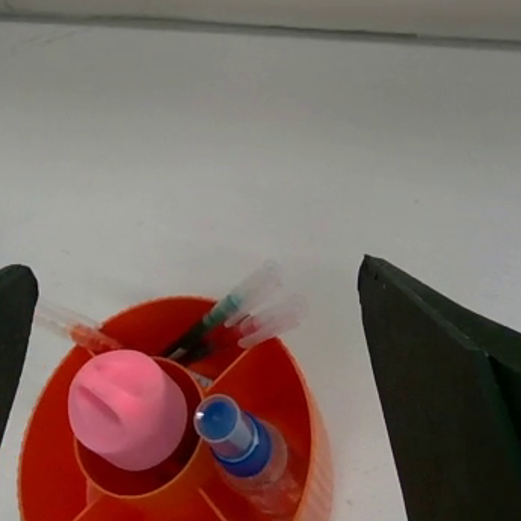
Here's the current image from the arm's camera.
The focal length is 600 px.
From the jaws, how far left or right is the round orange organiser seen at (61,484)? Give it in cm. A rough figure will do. Estimate: 8 cm to the left.
